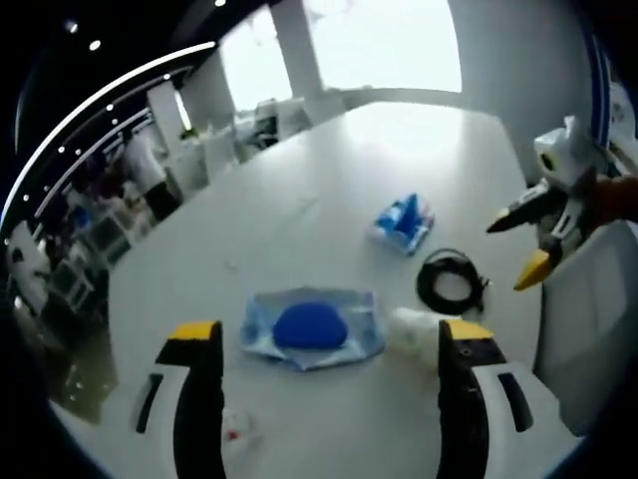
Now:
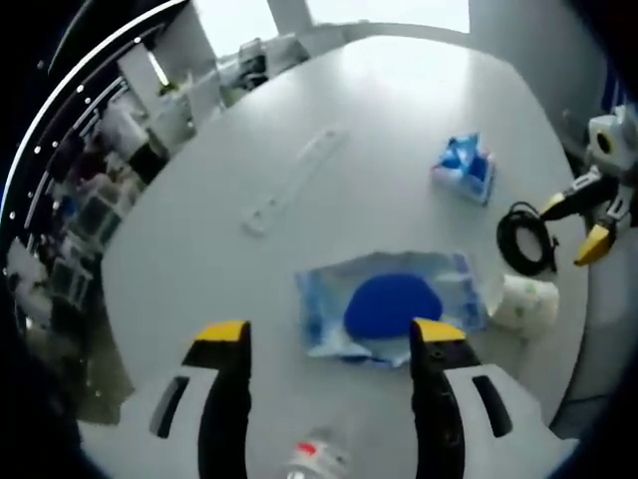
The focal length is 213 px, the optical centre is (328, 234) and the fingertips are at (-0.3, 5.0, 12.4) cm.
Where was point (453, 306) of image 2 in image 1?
[356, 331]
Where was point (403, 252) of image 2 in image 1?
[326, 288]
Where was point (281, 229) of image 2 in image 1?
[248, 266]
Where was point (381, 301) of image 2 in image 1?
[300, 321]
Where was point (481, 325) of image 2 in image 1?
[377, 348]
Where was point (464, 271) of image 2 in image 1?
[368, 305]
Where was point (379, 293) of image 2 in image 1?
[300, 316]
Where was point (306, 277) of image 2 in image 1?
[252, 299]
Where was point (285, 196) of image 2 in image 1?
[258, 243]
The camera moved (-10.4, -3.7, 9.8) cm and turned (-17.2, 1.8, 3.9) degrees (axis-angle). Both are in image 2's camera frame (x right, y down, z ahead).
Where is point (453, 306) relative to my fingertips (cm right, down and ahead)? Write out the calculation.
Match in image 1: (356, 331)
Lens distortion: too large to triangulate
Depth by eye ~ 19.9 cm
Right of the camera ~ 14.0 cm
Down from the camera ~ 8.1 cm
Offset = (right, down, depth) - fingertips = (14.0, 8.1, 19.9) - (-0.3, 5.0, 12.4) = (14.3, 3.1, 7.5) cm
Between the fingers? no
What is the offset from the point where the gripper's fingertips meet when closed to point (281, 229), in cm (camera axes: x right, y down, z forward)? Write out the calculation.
Match in image 1: (248, 266)
Lens distortion: too large to triangulate
Depth by eye ~ 31.4 cm
Right of the camera ~ -7.0 cm
Down from the camera ~ -0.9 cm
Offset = (right, down, depth) - fingertips = (-7.0, -0.9, 31.4) - (-0.3, 5.0, 12.4) = (-6.7, -5.9, 19.0) cm
Between the fingers? no
